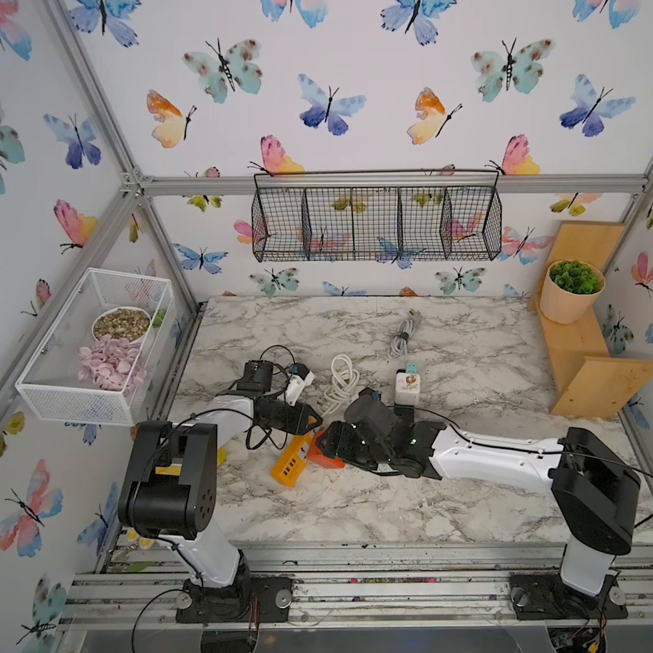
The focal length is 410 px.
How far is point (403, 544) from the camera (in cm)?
83.8
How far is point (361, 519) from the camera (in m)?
0.848
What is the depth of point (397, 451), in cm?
64.7
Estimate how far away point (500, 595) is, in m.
0.762
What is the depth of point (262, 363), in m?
0.797
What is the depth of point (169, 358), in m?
1.168
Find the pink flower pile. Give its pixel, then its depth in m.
(111, 364), 0.629 m
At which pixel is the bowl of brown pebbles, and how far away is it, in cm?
(120, 322), 71.3 cm
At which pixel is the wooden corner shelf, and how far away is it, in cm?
(592, 382), 89.1 cm
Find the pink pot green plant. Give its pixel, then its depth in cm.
(571, 290), 101.1 cm
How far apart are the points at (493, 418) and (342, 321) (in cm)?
49.7
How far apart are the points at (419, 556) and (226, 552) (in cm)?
38.4
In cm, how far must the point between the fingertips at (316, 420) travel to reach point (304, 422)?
8.2
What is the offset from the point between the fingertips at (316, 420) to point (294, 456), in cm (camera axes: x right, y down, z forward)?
-3.9, 6.4, -7.6
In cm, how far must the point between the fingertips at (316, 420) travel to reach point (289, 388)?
12.7
